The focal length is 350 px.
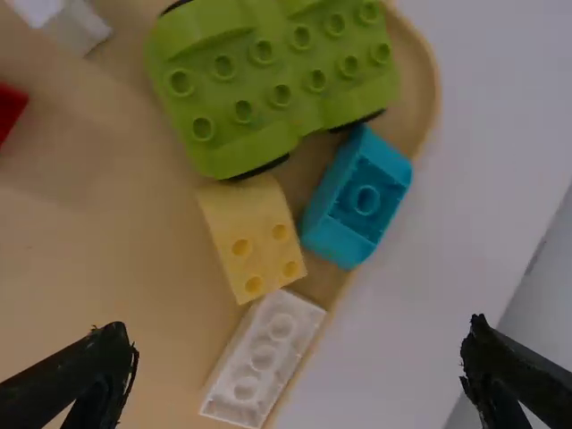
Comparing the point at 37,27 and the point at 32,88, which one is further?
the point at 32,88

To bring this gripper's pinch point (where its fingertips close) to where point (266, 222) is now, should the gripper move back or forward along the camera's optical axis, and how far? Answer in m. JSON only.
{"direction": "forward", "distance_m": 0.044}

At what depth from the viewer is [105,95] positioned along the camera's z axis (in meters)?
0.129

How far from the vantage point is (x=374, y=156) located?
0.149 metres

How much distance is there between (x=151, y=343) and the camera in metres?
0.149

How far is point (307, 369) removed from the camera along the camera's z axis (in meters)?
0.184

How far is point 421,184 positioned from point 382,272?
0.053m

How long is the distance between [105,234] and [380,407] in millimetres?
181

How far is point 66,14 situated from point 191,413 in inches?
6.36

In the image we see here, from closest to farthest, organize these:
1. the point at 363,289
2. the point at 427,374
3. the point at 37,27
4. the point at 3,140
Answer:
the point at 37,27, the point at 3,140, the point at 363,289, the point at 427,374

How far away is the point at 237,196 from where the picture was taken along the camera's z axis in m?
0.138

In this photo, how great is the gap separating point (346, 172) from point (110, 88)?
0.097 metres

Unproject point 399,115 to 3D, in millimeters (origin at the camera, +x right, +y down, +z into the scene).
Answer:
(53, -51, 174)

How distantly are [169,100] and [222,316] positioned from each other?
0.095m

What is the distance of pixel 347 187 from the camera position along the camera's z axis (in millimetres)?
150

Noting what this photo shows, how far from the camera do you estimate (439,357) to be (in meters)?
0.220

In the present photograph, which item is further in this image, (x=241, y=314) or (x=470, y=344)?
(x=241, y=314)

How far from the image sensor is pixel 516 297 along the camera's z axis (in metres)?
0.250

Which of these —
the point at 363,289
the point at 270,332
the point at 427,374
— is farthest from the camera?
the point at 427,374

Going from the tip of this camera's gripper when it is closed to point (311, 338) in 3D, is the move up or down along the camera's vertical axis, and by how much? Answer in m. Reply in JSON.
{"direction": "down", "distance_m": 0.023}

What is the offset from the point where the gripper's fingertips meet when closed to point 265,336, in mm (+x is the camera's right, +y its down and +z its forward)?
(-13, 19, 61)

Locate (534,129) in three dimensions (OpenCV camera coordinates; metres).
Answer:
(0.153, -0.056, 0.219)

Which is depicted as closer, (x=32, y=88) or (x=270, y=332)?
(x=32, y=88)

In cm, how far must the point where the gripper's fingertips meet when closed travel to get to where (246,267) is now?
4.9

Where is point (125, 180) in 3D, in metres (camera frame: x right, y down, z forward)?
(-0.066, -0.014, 0.136)

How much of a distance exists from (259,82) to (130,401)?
0.472 ft

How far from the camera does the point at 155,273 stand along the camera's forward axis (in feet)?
0.478
